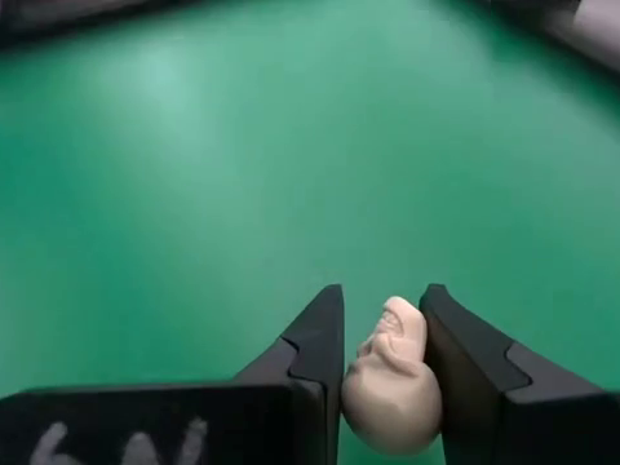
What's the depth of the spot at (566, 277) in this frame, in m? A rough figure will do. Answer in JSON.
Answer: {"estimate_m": 0.15}
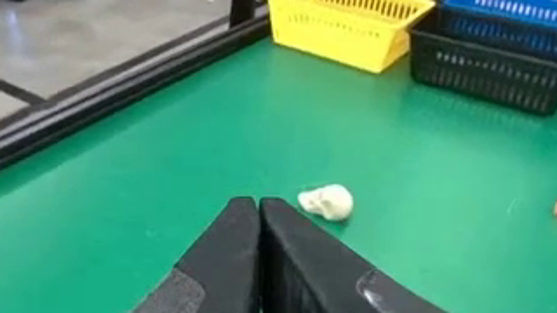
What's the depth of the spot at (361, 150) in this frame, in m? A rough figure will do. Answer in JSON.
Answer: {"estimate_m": 0.47}
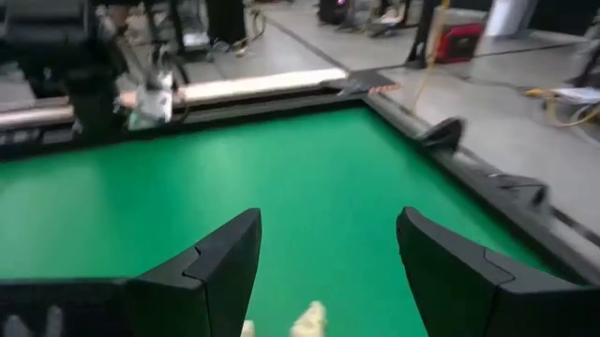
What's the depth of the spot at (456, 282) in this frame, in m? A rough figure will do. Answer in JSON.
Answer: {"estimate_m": 0.07}
